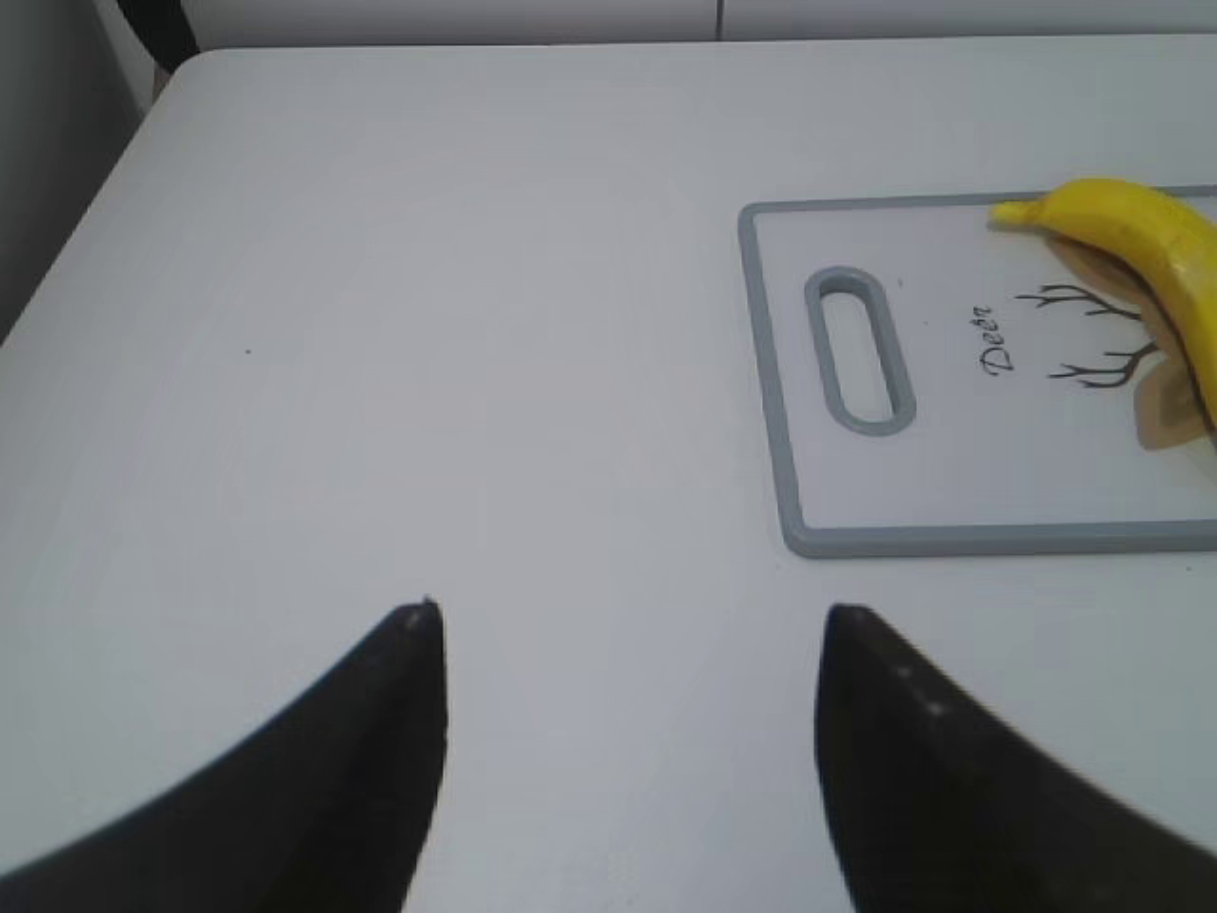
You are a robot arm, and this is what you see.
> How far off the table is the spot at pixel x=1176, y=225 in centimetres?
3.9 centimetres
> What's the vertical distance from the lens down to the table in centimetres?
33.6 centimetres
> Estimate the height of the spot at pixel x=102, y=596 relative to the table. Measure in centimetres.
0.0 centimetres
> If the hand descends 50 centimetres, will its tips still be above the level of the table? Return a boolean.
false
